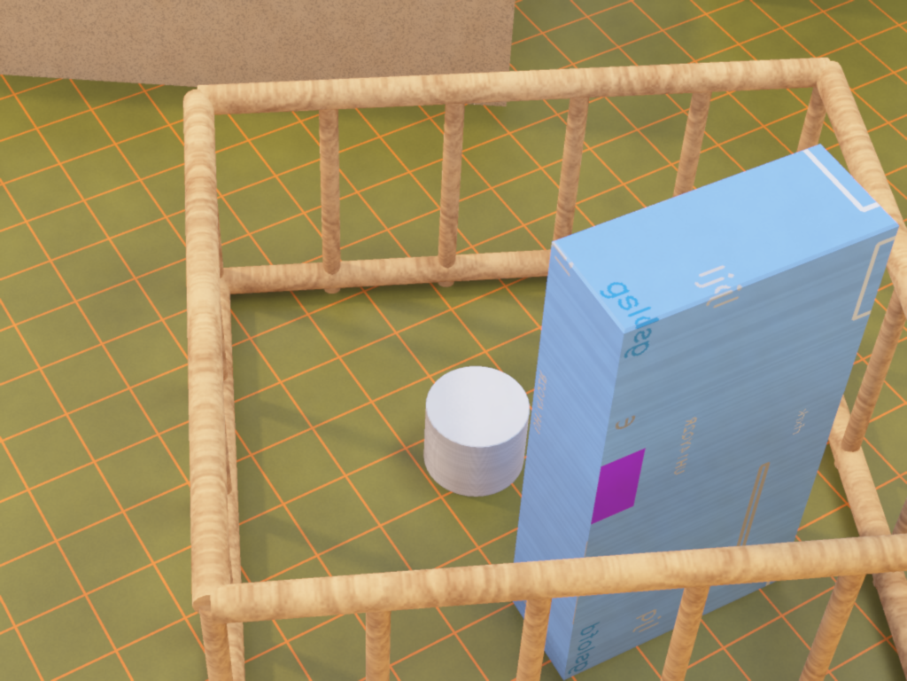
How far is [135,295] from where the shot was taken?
0.715 meters

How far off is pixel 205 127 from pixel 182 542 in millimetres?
154

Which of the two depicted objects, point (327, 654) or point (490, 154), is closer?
point (327, 654)

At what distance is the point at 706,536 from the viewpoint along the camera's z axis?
0.576 metres

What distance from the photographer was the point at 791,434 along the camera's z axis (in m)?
0.554

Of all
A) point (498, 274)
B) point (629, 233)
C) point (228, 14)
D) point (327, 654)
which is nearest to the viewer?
point (629, 233)

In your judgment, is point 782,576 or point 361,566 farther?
point 361,566

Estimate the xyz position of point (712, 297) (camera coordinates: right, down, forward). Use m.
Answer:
(0.072, -0.012, 0.472)

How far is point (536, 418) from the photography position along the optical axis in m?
0.541

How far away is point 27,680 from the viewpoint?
594mm

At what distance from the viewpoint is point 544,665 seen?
1.990 feet

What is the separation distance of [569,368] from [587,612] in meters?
0.109

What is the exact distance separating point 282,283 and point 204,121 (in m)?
0.106

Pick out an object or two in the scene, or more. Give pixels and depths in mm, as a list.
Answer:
- box (693,382): 499 mm

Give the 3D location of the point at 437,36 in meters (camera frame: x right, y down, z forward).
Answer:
(-0.007, -0.138, 0.774)

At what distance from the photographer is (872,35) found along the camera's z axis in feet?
2.787

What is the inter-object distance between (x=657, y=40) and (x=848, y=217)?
0.364 meters

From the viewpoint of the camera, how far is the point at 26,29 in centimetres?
78.3
